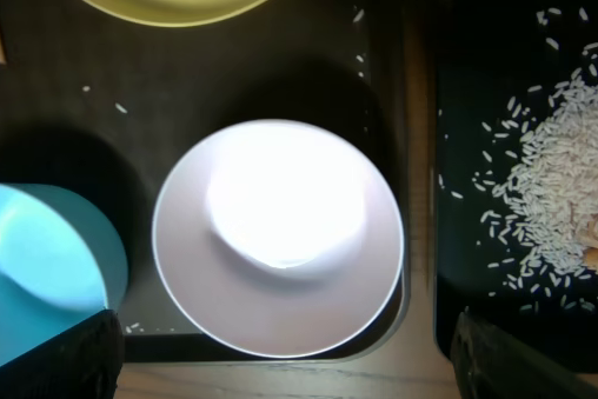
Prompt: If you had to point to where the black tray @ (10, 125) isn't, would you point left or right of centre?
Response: Right

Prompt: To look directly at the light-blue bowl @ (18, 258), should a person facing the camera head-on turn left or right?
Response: Right

